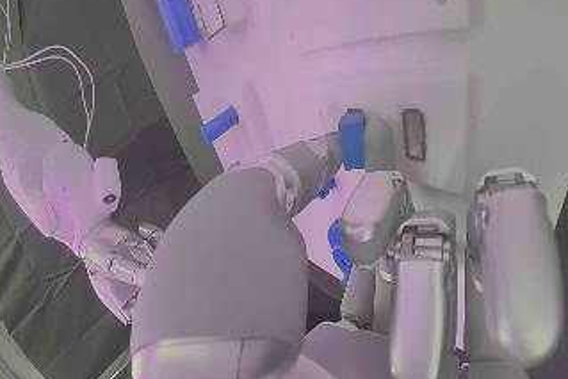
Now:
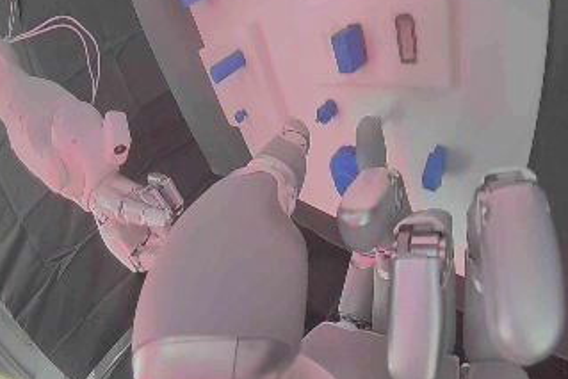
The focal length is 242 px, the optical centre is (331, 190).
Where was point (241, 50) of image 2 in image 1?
[235, 108]
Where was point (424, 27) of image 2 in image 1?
[436, 125]
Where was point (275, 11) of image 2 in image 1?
[269, 75]
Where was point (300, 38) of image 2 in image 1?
[295, 108]
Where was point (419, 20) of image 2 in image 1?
[430, 117]
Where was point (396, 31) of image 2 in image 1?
[402, 124]
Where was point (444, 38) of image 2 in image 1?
[458, 142]
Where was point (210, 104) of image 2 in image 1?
[207, 147]
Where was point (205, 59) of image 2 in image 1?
[200, 106]
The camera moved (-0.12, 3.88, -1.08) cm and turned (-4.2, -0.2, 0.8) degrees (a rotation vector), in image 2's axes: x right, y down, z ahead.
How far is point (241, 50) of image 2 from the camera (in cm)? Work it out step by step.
In image 1: (235, 108)
Lens distortion: too large to triangulate
Depth by eye ≈ 23.1 cm
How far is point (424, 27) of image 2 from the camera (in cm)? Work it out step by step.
In image 1: (436, 125)
Lens distortion: too large to triangulate
Depth by eye ≈ 11.5 cm
